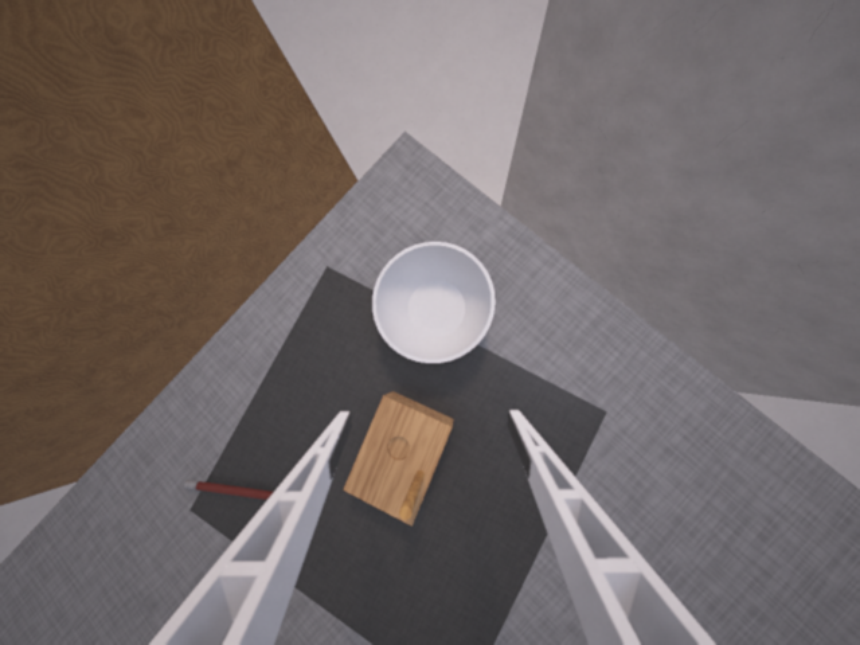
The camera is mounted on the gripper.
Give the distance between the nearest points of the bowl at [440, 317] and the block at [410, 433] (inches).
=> 1.6
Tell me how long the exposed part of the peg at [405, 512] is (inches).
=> 2.5
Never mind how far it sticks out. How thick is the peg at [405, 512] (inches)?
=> 0.3
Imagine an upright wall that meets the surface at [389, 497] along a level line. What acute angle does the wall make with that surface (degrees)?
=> 90
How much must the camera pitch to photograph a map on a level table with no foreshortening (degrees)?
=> 10
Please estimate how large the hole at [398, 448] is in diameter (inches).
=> 0.8
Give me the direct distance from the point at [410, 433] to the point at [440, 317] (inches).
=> 4.4
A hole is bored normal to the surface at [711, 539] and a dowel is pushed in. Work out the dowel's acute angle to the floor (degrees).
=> 90
